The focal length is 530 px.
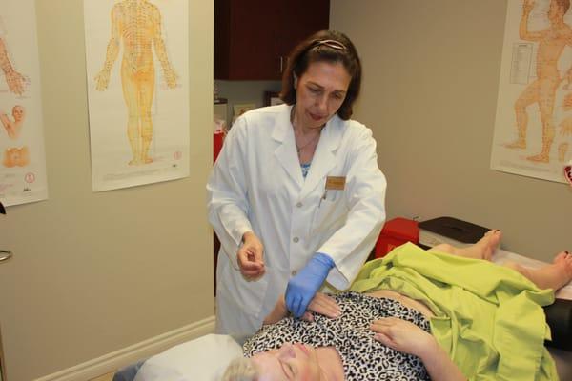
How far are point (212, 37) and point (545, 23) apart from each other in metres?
1.48

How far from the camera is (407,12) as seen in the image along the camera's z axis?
9.32 ft

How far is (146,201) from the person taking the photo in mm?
2324

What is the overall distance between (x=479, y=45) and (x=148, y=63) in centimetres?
157

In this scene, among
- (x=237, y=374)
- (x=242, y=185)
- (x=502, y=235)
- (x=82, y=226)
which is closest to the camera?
(x=237, y=374)

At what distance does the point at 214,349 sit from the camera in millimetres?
1250

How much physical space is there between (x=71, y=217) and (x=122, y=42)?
2.39ft

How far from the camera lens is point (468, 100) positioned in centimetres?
264

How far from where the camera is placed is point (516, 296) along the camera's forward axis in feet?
5.41

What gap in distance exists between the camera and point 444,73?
2.72 meters

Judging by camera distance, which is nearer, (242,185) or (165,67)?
(242,185)

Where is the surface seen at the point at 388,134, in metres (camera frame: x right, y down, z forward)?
(0.59, -0.32, 3.04)

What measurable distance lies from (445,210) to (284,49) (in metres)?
1.26

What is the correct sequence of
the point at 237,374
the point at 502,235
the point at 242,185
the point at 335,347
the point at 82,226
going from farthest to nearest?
the point at 502,235
the point at 82,226
the point at 242,185
the point at 335,347
the point at 237,374

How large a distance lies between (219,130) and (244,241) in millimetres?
1342

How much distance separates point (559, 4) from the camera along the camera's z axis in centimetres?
226

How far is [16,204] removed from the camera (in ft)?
6.35

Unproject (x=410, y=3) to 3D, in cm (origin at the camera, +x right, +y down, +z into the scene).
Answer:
(67, -100, 282)

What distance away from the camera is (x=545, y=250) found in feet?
7.96

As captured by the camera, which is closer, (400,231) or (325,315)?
(325,315)

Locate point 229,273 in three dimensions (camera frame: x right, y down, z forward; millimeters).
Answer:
(-192, 282, 1781)

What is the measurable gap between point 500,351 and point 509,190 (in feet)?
4.10
